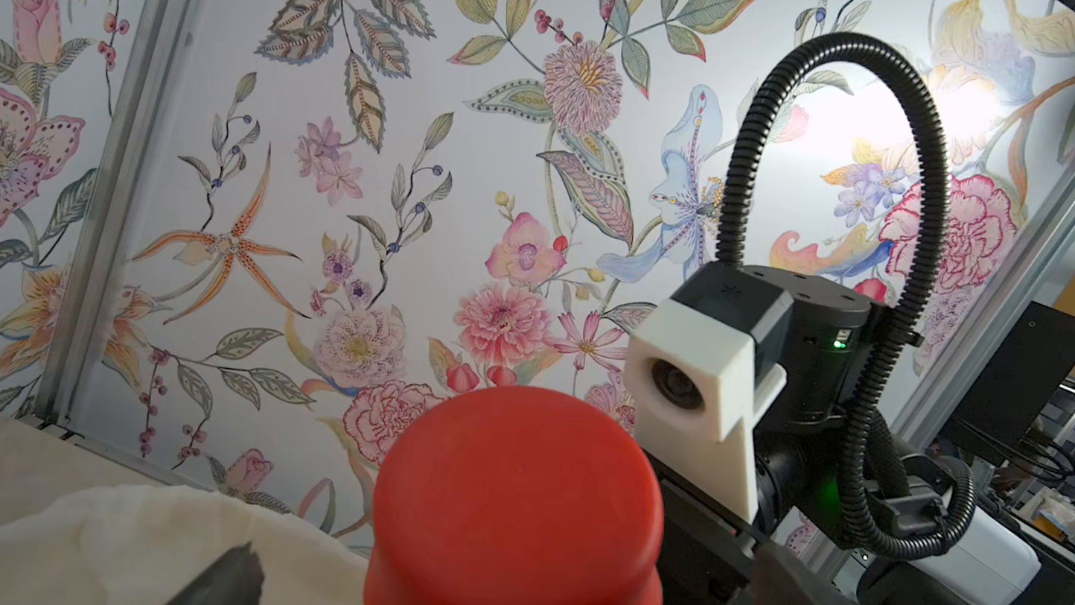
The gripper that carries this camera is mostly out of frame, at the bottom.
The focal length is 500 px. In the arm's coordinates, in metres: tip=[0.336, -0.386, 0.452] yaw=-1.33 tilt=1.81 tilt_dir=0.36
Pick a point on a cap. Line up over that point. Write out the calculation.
Cap: pixel (517, 498)
Going straight down, the gripper lands at: (508, 576)
Gap right in the image ~ -0.003 m
Gap up in the image ~ 0.009 m
Image right, in the arm's axes = (cos(yaw), sin(yaw)) = (cos(-1.33), sin(-1.33)) = (0.238, -0.971)
Image up, in the arm's axes = (-sin(yaw), cos(yaw)) = (0.971, 0.238)
Move = gap right * image right + gap up * image up = -0.003 * (0.238, -0.971) + 0.009 * (0.971, 0.238) = (0.008, 0.005) m
Target = tip + move = (0.336, -0.386) + (0.008, 0.005) = (0.344, -0.381) m
Length of the move = sqrt(0.008**2 + 0.005**2) = 0.009 m
Already lined up (within 0.02 m)? 0.009 < 0.02, so yes
